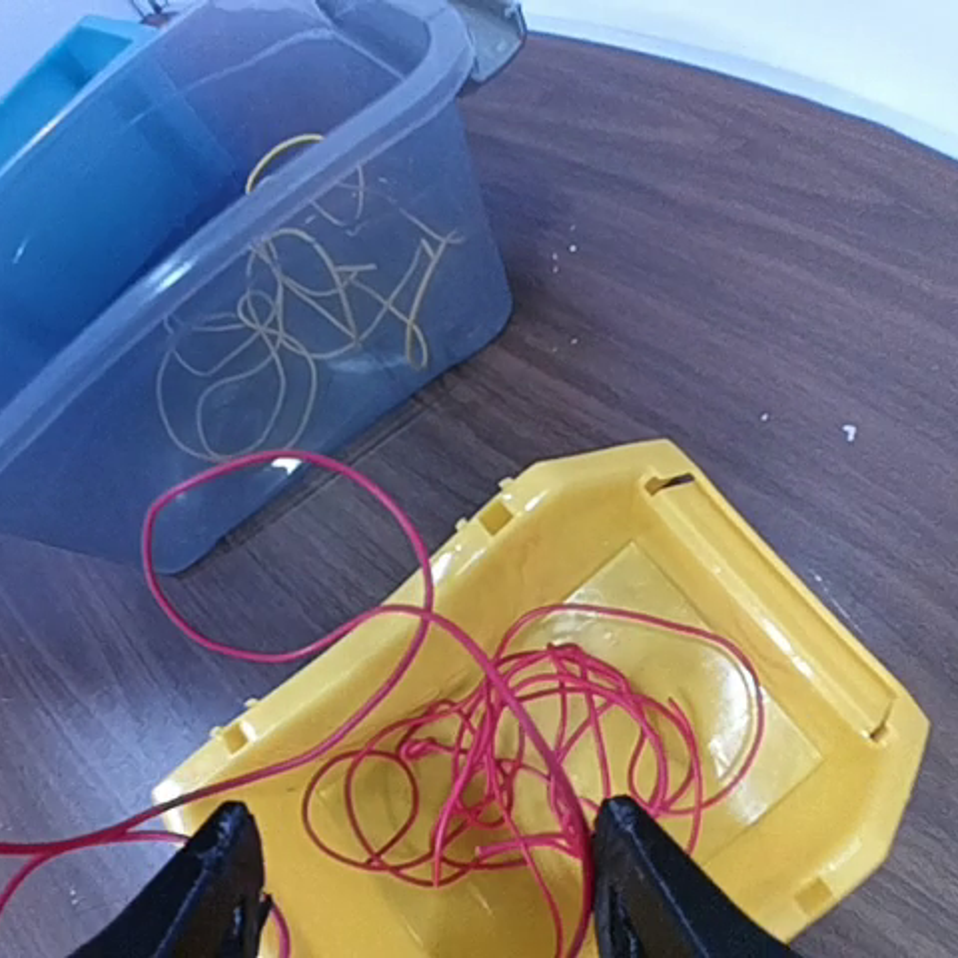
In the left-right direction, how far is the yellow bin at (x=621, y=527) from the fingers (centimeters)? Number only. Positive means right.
6.2

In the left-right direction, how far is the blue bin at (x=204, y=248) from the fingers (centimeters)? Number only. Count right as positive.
-5.4

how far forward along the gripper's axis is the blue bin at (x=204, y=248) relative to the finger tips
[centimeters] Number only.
10.2

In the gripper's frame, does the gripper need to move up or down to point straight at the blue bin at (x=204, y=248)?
up

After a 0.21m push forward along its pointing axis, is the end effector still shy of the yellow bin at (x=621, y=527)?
No

